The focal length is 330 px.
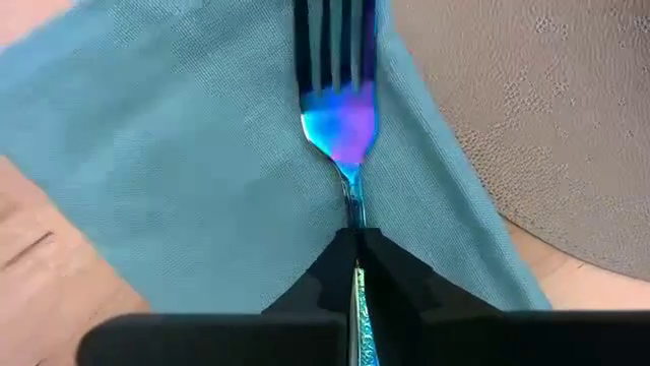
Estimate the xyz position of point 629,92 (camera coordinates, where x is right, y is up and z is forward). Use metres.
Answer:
(0.105, 0.033, 0.113)

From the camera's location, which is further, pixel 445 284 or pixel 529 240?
pixel 529 240

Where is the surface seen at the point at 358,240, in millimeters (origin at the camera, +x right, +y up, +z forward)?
(9, -16, 95)

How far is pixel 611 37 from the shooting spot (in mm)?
110

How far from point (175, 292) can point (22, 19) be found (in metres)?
0.103

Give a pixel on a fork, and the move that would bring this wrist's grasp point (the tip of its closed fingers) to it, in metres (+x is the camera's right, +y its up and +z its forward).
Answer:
(343, 102), offset (-0.005, 0.046, -0.003)

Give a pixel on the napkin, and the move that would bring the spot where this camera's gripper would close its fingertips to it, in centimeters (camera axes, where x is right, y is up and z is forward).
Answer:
(203, 183), offset (-5.3, 2.0, 0.4)

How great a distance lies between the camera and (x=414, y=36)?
10.8 centimetres

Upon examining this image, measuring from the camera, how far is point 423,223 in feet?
0.390

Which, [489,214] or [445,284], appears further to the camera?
[489,214]

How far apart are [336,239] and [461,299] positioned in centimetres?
4.1

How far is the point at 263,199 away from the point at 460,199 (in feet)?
0.229

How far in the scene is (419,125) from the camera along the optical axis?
111mm

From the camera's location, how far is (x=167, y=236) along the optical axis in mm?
117

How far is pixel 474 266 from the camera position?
123mm

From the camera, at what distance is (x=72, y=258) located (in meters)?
0.118

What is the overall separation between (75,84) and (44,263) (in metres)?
0.066

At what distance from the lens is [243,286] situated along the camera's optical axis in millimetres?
122
